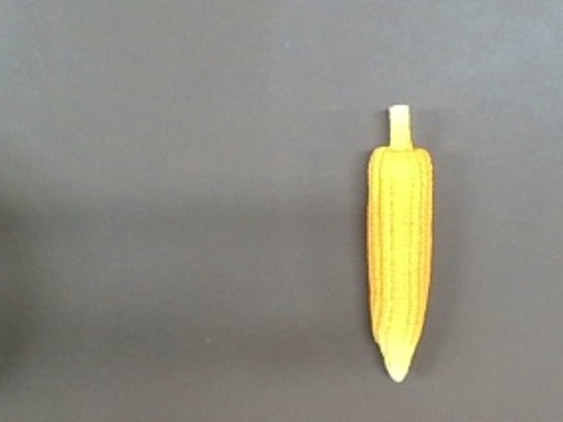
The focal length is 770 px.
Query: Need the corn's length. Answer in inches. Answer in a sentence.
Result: Measured along its longest side, the corn is about 8.3 inches.
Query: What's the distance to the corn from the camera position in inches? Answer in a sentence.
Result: The depth at the corn is 21.8 inches.
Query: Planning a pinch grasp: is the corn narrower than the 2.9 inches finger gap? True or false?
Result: true
